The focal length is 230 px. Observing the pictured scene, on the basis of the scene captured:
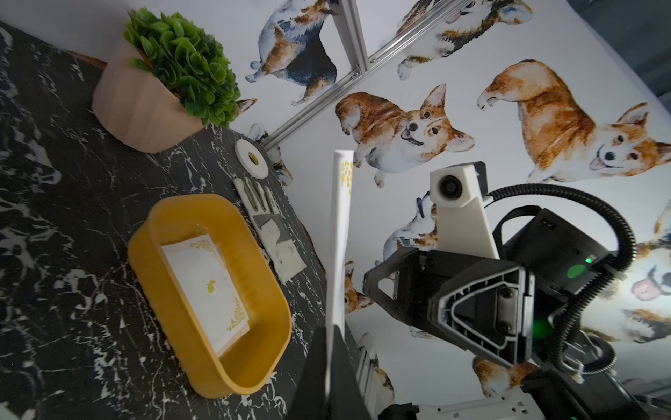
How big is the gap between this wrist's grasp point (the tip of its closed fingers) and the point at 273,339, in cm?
30.1

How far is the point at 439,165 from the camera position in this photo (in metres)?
0.69

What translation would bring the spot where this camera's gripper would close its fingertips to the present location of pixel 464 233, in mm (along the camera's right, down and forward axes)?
(114, -28, 101)

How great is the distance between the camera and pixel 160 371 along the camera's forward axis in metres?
0.25

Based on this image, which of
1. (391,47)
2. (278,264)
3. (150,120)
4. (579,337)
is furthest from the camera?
(391,47)

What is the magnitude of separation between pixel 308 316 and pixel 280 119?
57.6 centimetres

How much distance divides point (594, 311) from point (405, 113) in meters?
0.67

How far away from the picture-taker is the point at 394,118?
2.421 feet

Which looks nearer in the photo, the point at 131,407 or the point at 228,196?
the point at 131,407

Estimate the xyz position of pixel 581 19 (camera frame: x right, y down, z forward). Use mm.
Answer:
(657, -451, 607)

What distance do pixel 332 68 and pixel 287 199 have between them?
1.303ft

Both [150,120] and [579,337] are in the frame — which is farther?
[150,120]

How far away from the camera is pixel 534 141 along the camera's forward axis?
62.8 cm

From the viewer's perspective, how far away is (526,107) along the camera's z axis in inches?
25.06

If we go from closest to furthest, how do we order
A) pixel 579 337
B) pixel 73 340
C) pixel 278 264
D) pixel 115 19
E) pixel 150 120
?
pixel 73 340, pixel 579 337, pixel 150 120, pixel 115 19, pixel 278 264

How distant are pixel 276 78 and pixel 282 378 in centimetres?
63.3

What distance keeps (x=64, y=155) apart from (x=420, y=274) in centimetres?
40.3

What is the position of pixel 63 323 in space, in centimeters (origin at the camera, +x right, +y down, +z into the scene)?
(-23.2, 9.7, 20.5)

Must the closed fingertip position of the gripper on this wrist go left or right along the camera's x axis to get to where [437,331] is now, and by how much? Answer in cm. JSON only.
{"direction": "right", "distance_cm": 8.4}

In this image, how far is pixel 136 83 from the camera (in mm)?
285

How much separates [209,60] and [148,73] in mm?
72

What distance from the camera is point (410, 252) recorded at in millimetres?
205

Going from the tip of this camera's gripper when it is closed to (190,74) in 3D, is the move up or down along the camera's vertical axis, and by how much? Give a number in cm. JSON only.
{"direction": "up", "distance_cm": 19.9}

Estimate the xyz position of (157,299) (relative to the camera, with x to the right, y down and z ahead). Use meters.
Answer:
(-0.189, 0.097, 0.259)

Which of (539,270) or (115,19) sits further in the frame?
(115,19)

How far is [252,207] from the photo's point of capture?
1.783 ft

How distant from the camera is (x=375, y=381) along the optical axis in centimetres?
67.9
